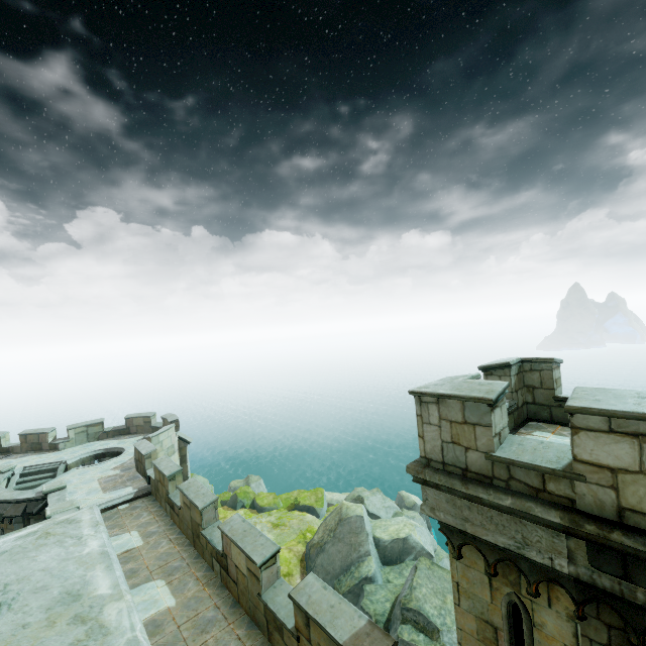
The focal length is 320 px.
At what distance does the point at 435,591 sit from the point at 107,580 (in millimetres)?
22825

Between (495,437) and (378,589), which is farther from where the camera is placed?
(378,589)

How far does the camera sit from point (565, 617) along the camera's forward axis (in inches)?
164

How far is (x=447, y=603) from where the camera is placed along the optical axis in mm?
17344

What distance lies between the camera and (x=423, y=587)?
18.0 metres

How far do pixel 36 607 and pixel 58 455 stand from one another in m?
28.0

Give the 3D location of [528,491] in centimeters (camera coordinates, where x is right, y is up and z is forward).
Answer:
(267, -219, 420)

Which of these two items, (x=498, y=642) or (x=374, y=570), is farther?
(x=374, y=570)

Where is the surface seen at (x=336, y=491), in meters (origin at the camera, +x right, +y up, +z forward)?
(2.45, -30.21, 58.06)

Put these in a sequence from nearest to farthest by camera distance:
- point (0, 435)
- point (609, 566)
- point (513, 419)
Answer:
point (609, 566) < point (513, 419) < point (0, 435)

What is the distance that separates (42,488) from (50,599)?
20.9 metres

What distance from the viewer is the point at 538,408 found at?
699 cm

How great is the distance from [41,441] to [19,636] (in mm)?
29952

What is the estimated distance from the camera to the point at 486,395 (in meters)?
4.56

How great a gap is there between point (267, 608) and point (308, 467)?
64.2 metres

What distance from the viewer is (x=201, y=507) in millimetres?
10641

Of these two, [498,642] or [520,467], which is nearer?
[520,467]

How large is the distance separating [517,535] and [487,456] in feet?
3.41

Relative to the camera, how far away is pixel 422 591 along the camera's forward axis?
17766 millimetres

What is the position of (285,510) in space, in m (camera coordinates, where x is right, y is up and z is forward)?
(-3.47, -17.17, 29.62)

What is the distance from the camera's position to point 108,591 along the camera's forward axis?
3.59 ft

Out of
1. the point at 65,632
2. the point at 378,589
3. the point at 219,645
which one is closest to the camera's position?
the point at 65,632

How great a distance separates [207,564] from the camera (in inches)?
413
